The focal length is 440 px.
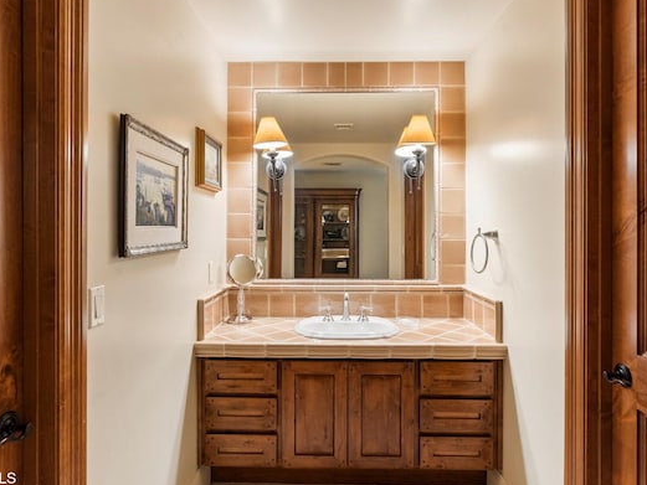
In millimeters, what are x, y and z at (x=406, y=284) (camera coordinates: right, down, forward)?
(514, 260, 2733)

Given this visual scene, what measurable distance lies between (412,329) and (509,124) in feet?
3.82

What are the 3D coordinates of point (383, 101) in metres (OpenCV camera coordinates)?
(0.37, -0.88, 2.72)

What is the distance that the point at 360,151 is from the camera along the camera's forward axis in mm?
2751

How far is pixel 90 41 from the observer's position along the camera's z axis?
3.93 feet

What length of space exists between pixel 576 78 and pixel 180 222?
1.54 metres

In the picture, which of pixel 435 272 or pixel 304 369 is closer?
pixel 304 369

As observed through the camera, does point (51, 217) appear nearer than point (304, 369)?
Yes

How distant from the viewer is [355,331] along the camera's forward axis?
2.47 meters

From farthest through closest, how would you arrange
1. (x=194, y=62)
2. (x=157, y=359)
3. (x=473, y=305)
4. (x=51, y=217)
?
(x=473, y=305), (x=194, y=62), (x=157, y=359), (x=51, y=217)

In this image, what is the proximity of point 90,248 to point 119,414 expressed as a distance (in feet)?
1.85

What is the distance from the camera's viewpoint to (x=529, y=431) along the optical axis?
1821 mm

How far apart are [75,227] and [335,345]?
53.0 inches

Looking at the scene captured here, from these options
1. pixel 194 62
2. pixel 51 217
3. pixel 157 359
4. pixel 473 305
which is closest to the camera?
pixel 51 217

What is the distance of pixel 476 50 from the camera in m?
2.50

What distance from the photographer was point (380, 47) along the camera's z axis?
2534mm

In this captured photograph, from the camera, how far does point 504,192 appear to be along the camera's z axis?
2074 millimetres

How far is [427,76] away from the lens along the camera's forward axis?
2.69m

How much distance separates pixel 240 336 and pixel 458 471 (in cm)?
137

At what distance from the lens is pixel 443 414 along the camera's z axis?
2163 millimetres

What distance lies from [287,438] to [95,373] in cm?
122

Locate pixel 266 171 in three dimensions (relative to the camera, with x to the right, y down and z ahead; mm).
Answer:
(-360, -447, 2783)

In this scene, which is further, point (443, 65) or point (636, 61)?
point (443, 65)
